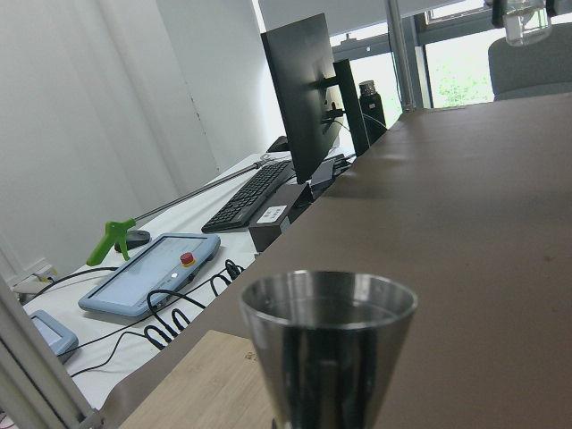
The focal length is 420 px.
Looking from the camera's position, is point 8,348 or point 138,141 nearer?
point 8,348

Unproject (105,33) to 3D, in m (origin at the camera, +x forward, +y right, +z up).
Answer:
(2.231, -0.972, 0.988)

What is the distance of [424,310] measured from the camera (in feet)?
1.667

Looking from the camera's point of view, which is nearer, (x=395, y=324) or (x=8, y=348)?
(x=395, y=324)

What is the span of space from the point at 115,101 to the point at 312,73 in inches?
68.70

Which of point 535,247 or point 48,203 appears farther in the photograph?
point 48,203

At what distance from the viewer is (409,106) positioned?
1.279 metres

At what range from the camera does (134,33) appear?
7.130ft

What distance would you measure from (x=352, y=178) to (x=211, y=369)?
0.578 meters

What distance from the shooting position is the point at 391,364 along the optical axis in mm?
148

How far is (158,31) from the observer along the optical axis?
2104mm

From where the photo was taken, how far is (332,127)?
3.694 ft

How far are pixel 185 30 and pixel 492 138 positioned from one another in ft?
5.840

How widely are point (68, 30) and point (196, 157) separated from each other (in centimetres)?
96.8

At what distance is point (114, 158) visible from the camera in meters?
2.585

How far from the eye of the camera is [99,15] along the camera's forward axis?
2.199 metres

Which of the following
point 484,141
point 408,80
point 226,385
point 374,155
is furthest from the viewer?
point 408,80

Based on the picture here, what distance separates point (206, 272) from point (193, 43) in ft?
5.514

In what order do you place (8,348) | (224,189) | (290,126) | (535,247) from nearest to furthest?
(8,348) → (535,247) → (290,126) → (224,189)

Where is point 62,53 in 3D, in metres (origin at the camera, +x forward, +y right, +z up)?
(2.306, -1.250, 0.912)

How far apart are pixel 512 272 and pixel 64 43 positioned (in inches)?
101.53

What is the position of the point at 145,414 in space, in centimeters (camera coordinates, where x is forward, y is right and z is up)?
(45.8, -15.6, -21.8)

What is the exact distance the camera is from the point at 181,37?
7.063 feet
